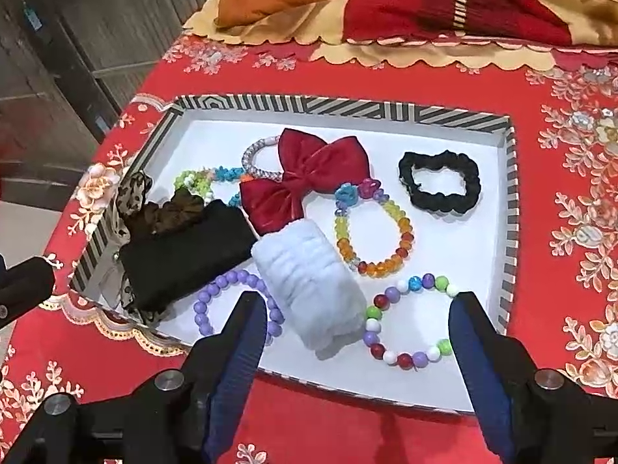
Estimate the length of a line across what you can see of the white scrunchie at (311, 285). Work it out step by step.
True size ~ 5.1 cm
Edge pixels: (278, 306), (350, 269)
Size in the image = sqrt((350 - 278)**2 + (306 - 269)**2) = 81 px
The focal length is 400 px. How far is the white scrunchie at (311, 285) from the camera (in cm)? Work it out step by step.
Depth = focal length * true size / size in the image = 400 * 5.1 / 81 = 25.2 cm
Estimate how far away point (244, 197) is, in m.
0.304
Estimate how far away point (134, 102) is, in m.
0.434
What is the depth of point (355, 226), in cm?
30.5
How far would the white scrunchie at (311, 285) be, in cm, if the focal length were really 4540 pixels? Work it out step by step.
Depth = focal length * true size / size in the image = 4540 * 5.1 / 81 = 285.9 cm
